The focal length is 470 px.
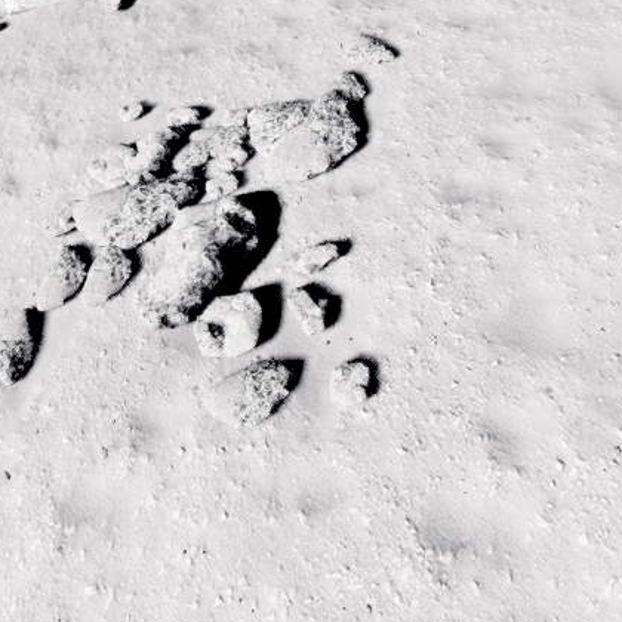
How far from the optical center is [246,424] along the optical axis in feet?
18.7

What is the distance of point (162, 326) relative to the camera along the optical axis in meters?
6.37

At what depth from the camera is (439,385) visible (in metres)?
5.37

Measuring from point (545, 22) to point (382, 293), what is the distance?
20.0ft

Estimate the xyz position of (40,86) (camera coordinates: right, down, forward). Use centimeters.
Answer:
(-577, -488, 1064)

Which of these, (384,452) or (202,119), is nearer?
(384,452)

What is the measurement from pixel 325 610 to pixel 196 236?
15.5ft

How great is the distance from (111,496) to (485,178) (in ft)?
20.6

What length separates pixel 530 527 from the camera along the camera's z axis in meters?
4.51

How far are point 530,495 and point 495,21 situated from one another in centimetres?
805

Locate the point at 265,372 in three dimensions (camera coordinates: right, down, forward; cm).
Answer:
(-51, 73, 587)

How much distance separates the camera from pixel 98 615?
17.5ft

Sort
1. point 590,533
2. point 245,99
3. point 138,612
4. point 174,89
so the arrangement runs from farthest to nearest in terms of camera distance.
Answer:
1. point 174,89
2. point 245,99
3. point 138,612
4. point 590,533

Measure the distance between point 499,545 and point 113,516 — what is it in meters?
4.23

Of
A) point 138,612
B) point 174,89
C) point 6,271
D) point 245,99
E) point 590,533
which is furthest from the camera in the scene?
point 174,89

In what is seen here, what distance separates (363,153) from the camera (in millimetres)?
7339

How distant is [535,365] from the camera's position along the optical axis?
516 centimetres

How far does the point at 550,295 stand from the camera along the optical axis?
5.47 meters

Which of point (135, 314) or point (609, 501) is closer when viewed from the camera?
point (609, 501)

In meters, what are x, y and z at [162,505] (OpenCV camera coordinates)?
(-1.64, 2.18, 5.66)

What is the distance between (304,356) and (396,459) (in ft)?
5.51

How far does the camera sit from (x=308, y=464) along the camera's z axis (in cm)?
540

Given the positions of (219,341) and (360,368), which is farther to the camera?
(219,341)
